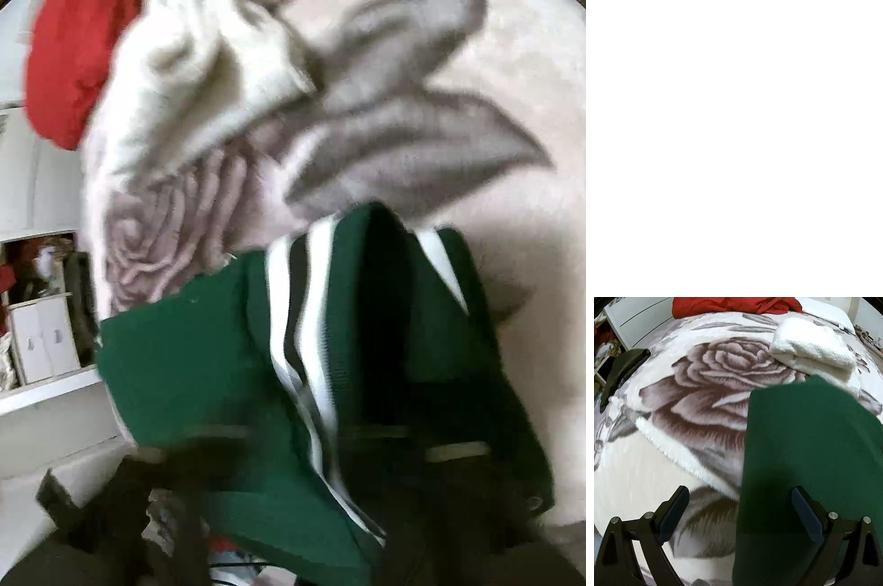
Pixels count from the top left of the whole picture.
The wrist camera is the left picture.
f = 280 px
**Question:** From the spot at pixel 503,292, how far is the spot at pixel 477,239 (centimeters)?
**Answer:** 3.9

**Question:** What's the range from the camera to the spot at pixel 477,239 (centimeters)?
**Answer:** 15.0

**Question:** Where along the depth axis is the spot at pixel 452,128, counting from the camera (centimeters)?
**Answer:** 13.9

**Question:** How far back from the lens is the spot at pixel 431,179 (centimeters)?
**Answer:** 15.8

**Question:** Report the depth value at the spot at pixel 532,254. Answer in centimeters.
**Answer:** 12.8

